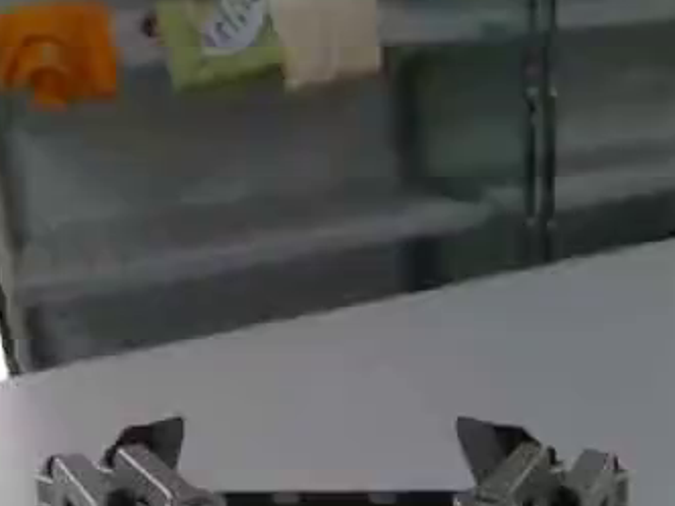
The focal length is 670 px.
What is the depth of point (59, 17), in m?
1.020
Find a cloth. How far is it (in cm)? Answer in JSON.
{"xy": [55, 59], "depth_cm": 101.3}
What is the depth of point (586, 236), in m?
1.881
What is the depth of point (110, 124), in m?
1.430
